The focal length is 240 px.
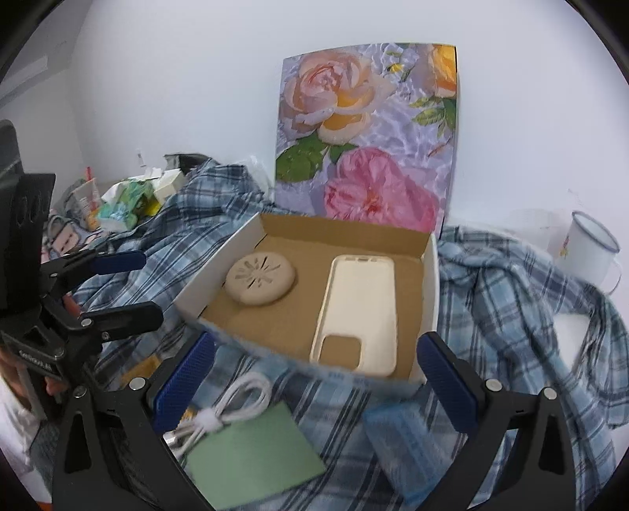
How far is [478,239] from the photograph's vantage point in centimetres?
27.6

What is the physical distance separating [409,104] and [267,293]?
304 millimetres

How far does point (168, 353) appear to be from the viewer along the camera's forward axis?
8.34 inches

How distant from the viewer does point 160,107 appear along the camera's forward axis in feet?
1.892

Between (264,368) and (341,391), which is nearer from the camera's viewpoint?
(341,391)

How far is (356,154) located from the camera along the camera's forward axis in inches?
12.86

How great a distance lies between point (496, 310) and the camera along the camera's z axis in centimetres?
18.6

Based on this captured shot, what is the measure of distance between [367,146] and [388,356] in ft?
0.908

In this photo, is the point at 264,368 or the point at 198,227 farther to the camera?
the point at 198,227

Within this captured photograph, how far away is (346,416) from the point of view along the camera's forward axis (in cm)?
15.8

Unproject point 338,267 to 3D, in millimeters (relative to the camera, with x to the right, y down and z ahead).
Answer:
(29, 5, 284)

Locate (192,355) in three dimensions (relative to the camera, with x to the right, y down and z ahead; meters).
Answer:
(-0.049, 0.038, 0.084)

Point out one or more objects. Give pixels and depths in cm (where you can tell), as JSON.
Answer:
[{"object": "blue packet", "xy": [408, 444], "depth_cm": 10.8}, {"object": "coiled white cable", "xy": [232, 404]}, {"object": "shallow cardboard box", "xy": [430, 290]}, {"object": "white enamel mug", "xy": [585, 243]}, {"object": "cream phone case", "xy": [359, 311], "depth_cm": 23.5}, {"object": "blue plaid shirt", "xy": [503, 299], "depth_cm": 18.5}]

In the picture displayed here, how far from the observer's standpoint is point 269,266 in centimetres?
28.2

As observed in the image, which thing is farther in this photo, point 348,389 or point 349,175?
point 349,175

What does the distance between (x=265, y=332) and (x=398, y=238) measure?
18.6 centimetres

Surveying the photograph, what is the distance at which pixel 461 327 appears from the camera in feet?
0.650

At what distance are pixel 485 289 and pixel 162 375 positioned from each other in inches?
10.61
